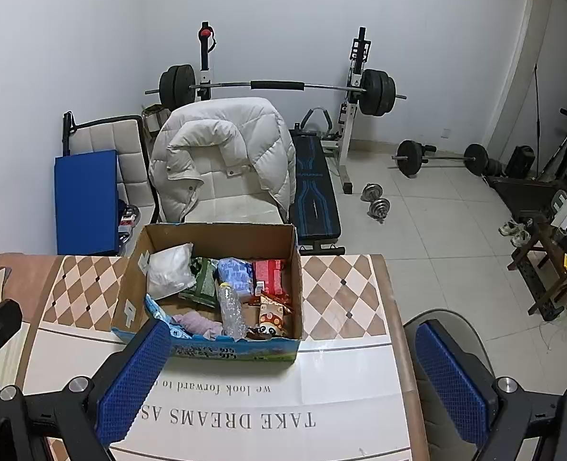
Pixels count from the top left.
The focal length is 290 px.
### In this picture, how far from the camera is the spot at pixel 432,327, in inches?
The spot at pixel 432,327 sits about 3.9 in away.

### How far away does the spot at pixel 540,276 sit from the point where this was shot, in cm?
About 145.6 cm.

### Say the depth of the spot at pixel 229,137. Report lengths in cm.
Looks like 106.3 cm.

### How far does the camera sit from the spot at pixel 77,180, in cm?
The depth is 95.6 cm.

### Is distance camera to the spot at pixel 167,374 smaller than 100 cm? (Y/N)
Y

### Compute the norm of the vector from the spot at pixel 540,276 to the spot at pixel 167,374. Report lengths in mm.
Around 2241 mm.

